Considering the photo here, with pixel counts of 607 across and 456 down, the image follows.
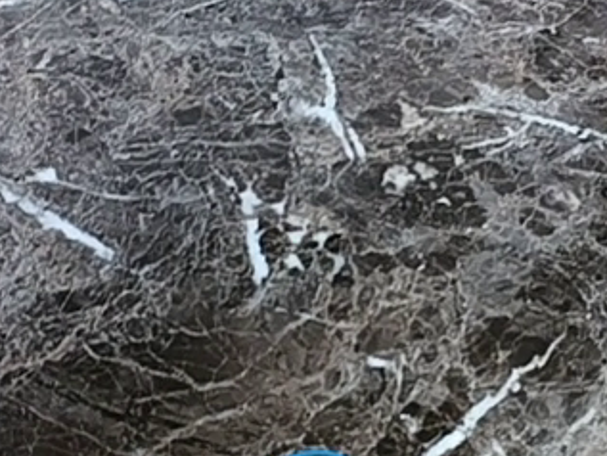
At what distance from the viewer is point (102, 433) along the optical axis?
200 mm

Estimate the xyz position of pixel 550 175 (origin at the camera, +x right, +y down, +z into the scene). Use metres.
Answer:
(0.121, -0.025, 0.306)

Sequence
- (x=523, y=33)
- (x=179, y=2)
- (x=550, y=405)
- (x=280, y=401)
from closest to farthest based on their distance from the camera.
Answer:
(x=280, y=401), (x=550, y=405), (x=179, y=2), (x=523, y=33)

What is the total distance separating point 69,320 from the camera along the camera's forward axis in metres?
0.214

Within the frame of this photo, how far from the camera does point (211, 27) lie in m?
0.289

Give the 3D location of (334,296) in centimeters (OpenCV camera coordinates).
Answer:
(1.1, 2.5, 24.5)

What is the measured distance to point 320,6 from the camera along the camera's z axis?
1.034 feet

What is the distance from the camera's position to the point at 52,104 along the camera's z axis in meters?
0.249

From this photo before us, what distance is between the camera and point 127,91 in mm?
262

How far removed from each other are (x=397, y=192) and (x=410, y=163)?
1.8 centimetres

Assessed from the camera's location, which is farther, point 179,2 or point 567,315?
point 179,2

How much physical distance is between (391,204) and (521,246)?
0.063m

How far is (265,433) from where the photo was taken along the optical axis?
0.215m

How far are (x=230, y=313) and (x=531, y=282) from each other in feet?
0.429

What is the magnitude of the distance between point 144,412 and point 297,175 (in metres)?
0.112

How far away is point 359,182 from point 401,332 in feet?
0.215

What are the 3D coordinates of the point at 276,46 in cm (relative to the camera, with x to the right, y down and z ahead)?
(-1.3, -8.3, 29.5)

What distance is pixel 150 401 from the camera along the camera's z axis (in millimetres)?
209

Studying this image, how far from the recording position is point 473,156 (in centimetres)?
29.6

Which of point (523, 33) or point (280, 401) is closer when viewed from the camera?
point (280, 401)

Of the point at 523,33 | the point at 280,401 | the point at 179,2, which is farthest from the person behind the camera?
the point at 523,33

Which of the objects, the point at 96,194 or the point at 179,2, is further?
the point at 179,2

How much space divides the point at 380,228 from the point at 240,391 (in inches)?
3.48
